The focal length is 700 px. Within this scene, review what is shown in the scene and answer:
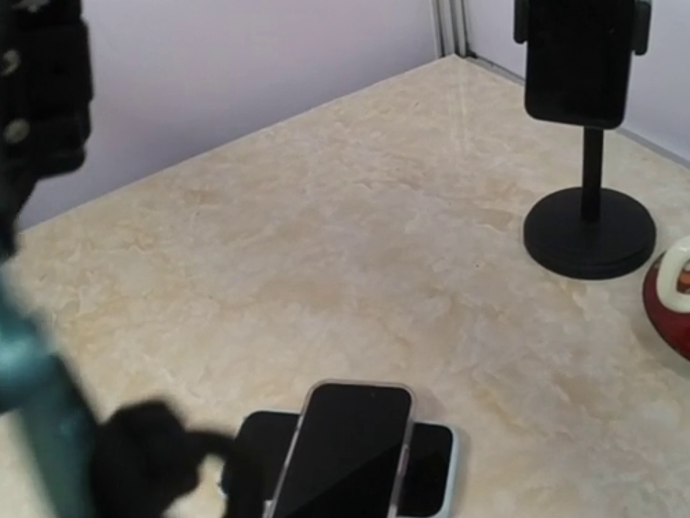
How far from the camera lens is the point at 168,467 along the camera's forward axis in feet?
0.50

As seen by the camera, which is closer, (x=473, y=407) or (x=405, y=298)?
(x=473, y=407)

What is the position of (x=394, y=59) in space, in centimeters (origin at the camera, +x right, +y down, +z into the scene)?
(6.8, -27.5, 94.7)

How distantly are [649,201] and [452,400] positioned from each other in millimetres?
283

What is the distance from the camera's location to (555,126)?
736 millimetres

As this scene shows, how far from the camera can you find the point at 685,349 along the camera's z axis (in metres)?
0.45

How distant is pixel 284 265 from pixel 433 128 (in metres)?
0.26

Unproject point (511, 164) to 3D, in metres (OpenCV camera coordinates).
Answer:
(0.168, -0.095, 0.693)

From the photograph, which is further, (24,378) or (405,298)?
(405,298)

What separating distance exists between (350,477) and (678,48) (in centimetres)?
50.4

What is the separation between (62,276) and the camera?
26.52 inches

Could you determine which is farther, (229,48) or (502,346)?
(229,48)

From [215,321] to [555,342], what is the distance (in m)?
0.28

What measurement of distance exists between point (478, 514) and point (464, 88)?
1.860ft

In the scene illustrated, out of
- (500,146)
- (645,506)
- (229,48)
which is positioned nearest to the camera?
(645,506)

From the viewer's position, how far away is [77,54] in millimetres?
203

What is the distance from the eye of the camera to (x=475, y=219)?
632 millimetres

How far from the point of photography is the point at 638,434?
42.8 cm

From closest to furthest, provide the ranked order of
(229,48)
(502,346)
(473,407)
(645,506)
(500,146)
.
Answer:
(645,506)
(473,407)
(502,346)
(500,146)
(229,48)

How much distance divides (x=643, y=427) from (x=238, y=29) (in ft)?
2.08

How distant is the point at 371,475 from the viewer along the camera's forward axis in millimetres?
415

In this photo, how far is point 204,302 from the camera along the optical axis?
0.61 m

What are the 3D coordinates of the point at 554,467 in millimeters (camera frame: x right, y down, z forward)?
(131, 131, 423)
